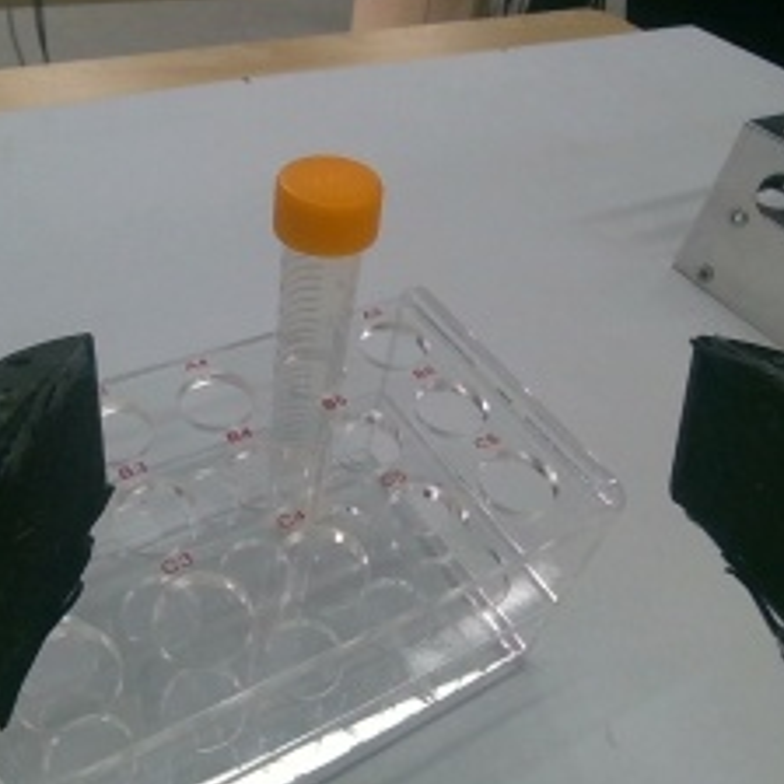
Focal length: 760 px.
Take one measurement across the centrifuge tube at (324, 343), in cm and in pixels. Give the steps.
True size ≈ 6.5 cm
Opposite edges: (323, 467), (328, 156)
Size in pixels = √((328 − 323)² + (467 − 156)²) = 311 px
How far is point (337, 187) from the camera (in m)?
0.14
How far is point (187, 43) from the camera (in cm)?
219.1
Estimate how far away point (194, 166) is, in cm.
38.1
